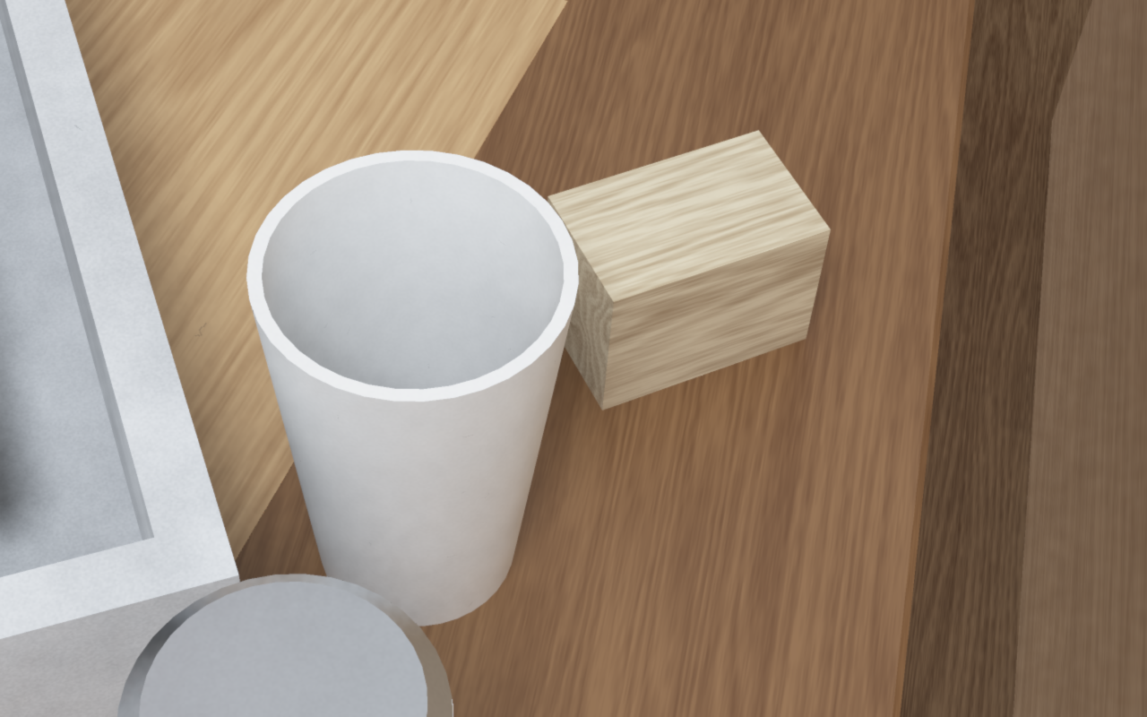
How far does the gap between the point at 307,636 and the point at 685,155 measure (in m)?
0.231

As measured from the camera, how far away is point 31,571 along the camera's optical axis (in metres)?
0.400

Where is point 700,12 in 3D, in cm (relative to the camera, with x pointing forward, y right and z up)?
(62.2, 3.9, 10.6)

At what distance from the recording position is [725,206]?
51.3 centimetres

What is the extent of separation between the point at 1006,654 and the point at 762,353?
1.053 meters

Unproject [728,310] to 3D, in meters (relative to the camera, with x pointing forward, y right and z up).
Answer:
(0.517, 0.040, 0.012)

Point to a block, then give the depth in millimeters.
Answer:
[689, 267], 500 millimeters

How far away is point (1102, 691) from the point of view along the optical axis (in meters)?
1.202

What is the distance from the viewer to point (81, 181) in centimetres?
46.5

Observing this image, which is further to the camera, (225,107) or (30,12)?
(225,107)

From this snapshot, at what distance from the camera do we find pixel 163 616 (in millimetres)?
404

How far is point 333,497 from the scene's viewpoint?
17.35 inches

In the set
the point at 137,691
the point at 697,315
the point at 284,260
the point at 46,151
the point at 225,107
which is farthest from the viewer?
the point at 225,107

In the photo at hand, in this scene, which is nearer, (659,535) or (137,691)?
(137,691)

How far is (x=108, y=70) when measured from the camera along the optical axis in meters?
0.593

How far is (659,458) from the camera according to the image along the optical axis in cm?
51.7

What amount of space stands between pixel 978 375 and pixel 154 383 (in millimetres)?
1337

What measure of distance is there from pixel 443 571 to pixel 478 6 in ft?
0.726
